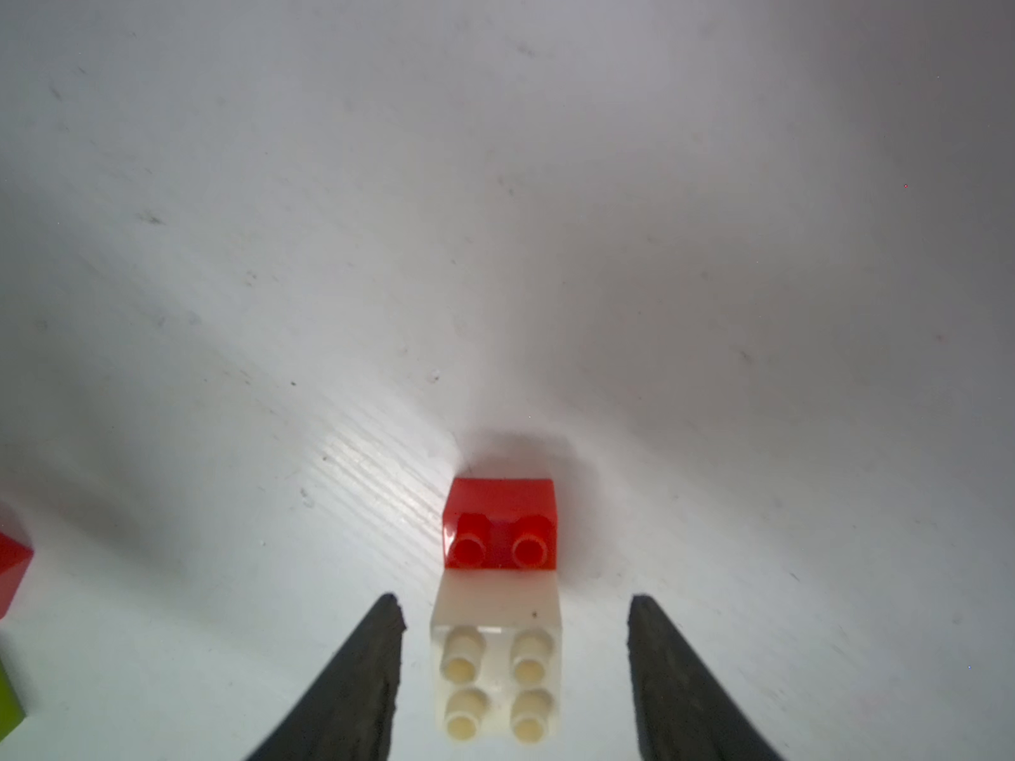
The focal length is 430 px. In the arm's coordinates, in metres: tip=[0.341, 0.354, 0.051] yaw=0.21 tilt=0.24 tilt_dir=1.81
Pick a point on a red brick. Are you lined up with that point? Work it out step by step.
Red brick: pixel (499, 521)
Spot straight below the gripper: (507, 603)
Offset right in the image ≈ -0.003 m
Offset up in the image ≈ 0.012 m
Image right, in the arm's axes = (cos(yaw), sin(yaw)) = (cos(0.21), sin(0.21)) = (0.978, 0.208)
Image up, in the arm's axes = (-sin(yaw), cos(yaw)) = (-0.208, 0.978)
Move = offset right * image right + offset up * image up = -0.003 * (0.978, 0.208) + 0.012 * (-0.208, 0.978) = (-0.005, 0.011) m
Target = tip + move = (0.341, 0.354) + (-0.005, 0.011) = (0.336, 0.365) m
Distance to move = sqrt((-0.005)^2 + 0.011^2) = 0.012 m
Lined up (within 0.02 m)? 0.012 < 0.02, so yes
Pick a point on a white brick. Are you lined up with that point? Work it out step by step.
White brick: pixel (495, 671)
Spot straight below the gripper: (507, 603)
Offset right in the image ≈ -0.002 m
Offset up in the image ≈ -0.016 m
Image right, in the arm's axes = (cos(yaw), sin(yaw)) = (cos(0.21), sin(0.21)) = (0.978, 0.208)
Image up, in the arm's axes = (-sin(yaw), cos(yaw)) = (-0.208, 0.978)
Move = offset right * image right + offset up * image up = -0.002 * (0.978, 0.208) + (-0.016) * (-0.208, 0.978) = (0.001, -0.016) m
Target = tip + move = (0.341, 0.354) + (0.001, -0.016) = (0.342, 0.338) m
Distance to move = sqrt(0.001^2 + (-0.016)^2) = 0.016 m
Lined up (within 0.02 m)? 0.016 < 0.02, so yes
